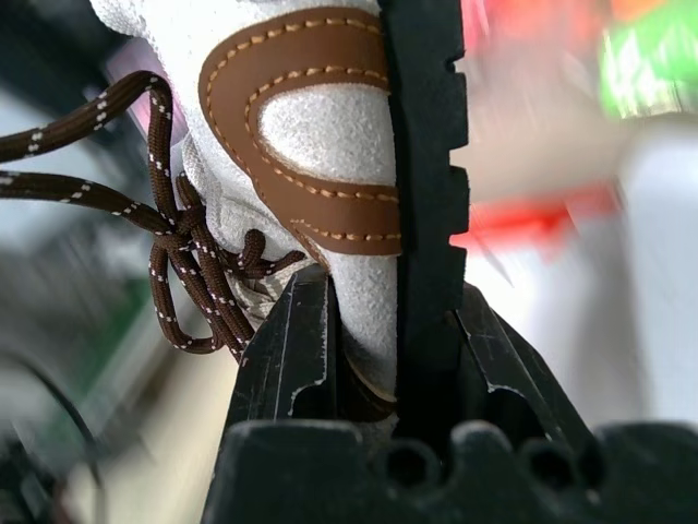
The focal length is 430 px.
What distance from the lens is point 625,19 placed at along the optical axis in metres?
0.290

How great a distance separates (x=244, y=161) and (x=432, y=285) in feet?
0.113

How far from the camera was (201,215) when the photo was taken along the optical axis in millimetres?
113

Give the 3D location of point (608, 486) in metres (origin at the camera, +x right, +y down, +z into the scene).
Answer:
(0.031, 0.026, 0.050)

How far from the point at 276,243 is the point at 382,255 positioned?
0.054m

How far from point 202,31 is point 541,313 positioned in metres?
0.258

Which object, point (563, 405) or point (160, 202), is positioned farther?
point (160, 202)

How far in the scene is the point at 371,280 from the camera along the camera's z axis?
2.58 inches

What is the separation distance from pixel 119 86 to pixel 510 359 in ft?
0.302

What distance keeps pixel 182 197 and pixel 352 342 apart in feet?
0.224

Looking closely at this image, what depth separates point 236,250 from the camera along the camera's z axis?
0.115 meters

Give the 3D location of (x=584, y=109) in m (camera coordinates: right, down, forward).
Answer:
(0.173, -0.109, 0.311)

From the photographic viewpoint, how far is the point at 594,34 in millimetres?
319

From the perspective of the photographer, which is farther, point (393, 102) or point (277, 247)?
point (277, 247)

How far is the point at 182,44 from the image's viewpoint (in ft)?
0.212

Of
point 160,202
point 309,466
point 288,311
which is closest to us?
point 309,466

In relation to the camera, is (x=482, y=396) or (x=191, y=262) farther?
(x=191, y=262)

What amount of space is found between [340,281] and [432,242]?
0.050 ft

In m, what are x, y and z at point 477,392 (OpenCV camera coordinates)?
(0.020, 0.020, 0.065)

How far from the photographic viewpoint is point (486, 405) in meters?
0.064

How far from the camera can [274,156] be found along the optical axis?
6.2cm

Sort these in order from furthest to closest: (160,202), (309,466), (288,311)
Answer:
1. (160,202)
2. (288,311)
3. (309,466)

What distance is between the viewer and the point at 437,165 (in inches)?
2.46
